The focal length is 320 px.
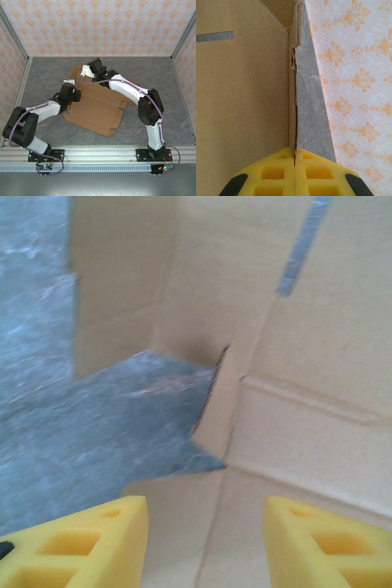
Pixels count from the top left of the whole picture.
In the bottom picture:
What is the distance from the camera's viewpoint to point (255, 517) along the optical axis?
161 mm

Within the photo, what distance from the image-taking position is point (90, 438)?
6.49 inches

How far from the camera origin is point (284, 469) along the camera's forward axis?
0.558 ft

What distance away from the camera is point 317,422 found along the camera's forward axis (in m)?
0.176

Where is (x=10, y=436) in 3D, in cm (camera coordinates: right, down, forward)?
(-9.2, 2.2, 15.9)

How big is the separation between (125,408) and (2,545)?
11.1 centimetres

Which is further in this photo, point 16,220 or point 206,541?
point 16,220

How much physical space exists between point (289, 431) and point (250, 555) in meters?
0.066

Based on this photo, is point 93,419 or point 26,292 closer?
point 93,419

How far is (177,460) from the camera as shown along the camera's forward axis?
167mm

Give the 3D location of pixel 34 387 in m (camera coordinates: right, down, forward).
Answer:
(-0.085, -0.002, 0.170)

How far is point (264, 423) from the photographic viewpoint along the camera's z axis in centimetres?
17.5

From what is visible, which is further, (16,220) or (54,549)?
(16,220)

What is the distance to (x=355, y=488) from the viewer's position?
0.171 meters

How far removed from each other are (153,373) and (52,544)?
0.123m

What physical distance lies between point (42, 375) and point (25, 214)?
0.393ft

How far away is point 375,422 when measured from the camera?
17.9 centimetres
